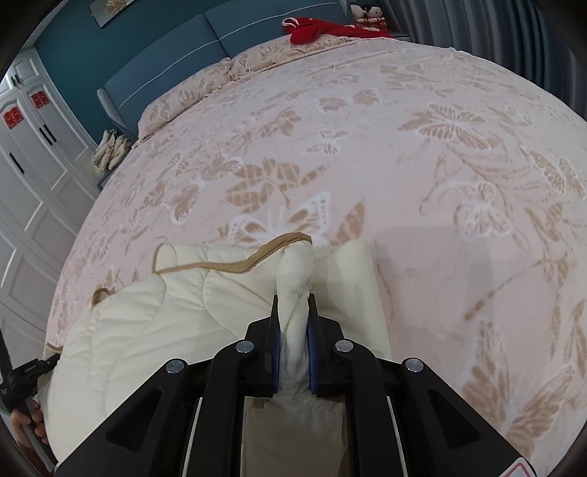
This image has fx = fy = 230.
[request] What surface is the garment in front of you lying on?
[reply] It is lying on a bed with a patterned cover.
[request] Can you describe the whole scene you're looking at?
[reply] You are looking across a bed covered in pale pink fabric with a butterfly and leaf pattern, with a cream garment bunched up near your black gripper fingers. A blue padded headboard and a red item are at the far end of the bed. White cabinet doors with dark handles stand on the left, and a dark curtain hangs at the upper right.
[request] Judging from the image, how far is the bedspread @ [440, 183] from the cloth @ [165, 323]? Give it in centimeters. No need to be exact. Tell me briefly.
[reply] Around 27 centimeters.
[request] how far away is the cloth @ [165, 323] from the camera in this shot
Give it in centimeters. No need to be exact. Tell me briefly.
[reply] Close to 16 centimeters.
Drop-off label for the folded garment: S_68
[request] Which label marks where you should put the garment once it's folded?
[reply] The drop-off label is S_68.
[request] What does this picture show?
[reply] It shows black gripper fingers over a cream garment with tan trim, lying on a bed with a pale pink patterned cover.
